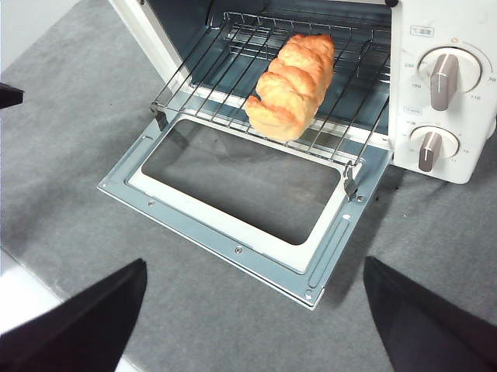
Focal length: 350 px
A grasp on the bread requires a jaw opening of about 5.7 centimeters.
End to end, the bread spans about 10.6 centimeters.
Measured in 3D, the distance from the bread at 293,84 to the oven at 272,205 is 14.1 centimeters.
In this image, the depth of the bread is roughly 30.1 centimeters.
